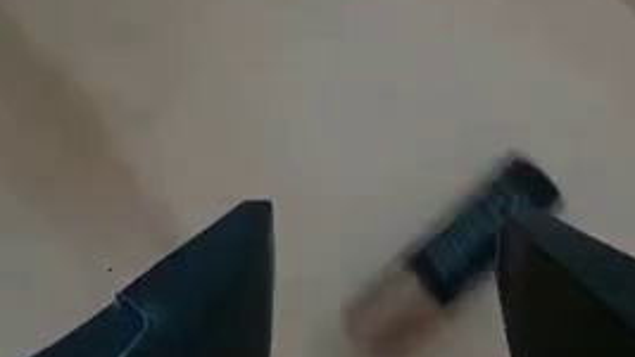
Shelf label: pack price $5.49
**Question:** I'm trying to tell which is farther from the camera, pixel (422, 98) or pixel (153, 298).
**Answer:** Looks like pixel (422, 98).

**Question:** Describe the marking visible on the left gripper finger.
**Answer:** a thin, pale curved line

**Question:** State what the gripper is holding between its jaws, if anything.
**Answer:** The gripper's jaws are open with nothing held between them.

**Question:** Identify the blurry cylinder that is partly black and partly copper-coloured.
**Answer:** It looks like a cylindrical battery.

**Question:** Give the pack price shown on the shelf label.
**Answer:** $5.49

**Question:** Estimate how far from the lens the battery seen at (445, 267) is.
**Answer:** The battery seen at (445, 267) sits about 16.2 cm away.

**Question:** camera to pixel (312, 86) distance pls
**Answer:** Looks like 17.9 cm.

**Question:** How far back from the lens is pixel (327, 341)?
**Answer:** 16.3 cm from the camera.

